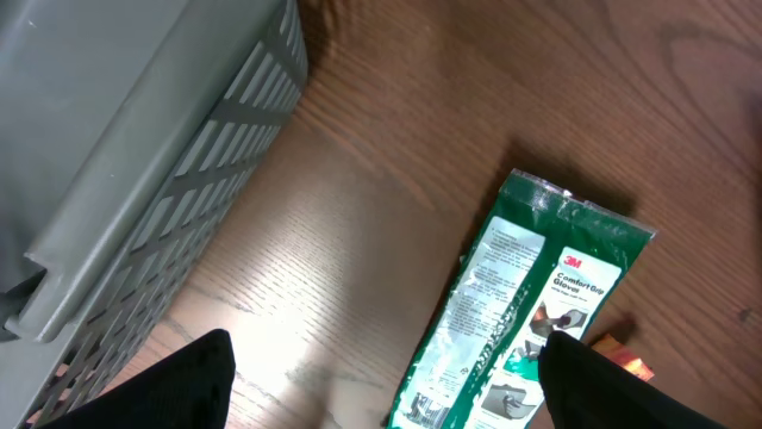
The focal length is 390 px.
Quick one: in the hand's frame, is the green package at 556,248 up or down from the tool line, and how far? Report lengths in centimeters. down 10.5 cm
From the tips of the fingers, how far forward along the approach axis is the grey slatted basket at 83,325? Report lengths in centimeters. around 5.7 cm
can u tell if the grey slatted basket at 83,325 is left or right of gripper left
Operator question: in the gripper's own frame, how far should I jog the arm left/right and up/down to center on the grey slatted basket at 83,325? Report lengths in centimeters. left 13.0 cm, down 4.4 cm
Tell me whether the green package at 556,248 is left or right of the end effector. right
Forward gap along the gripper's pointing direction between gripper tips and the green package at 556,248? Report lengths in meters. around 0.224 m
